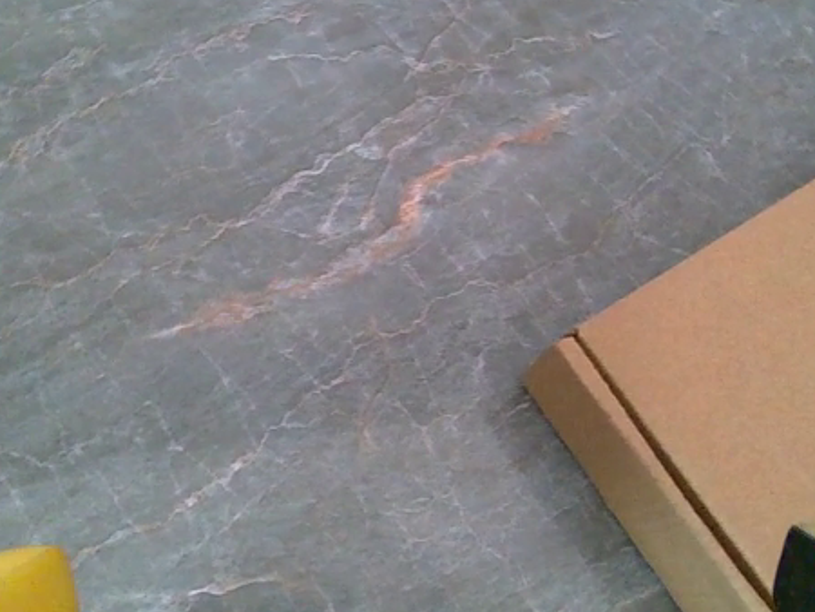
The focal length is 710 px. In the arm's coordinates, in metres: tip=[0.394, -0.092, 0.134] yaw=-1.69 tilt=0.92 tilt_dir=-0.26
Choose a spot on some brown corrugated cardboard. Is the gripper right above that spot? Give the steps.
Brown corrugated cardboard: at (806, 375)
Spot straight below the gripper: (349, 610)
Error right in the picture ≈ 0.127 m
Error up in the picture ≈ 0.060 m
Picture right, in the arm's axes = (cos(yaw), sin(yaw)) = (cos(-1.69), sin(-1.69)) = (-0.119, -0.993)
Picture up, in the arm's axes = (-sin(yaw), cos(yaw)) = (0.993, -0.119)
Move = error right × picture right + error up × picture up = 0.127 × (-0.119, -0.993) + 0.060 × (0.993, -0.119) = (0.044, -0.133) m
New position = tip + move = (0.394, -0.092) + (0.044, -0.133) = (0.438, -0.225) m
Distance to move = √(0.044² + (-0.133)²) = 0.140 m
Lined up (within 0.02 m)? 0.140 ≥ 0.02, so no
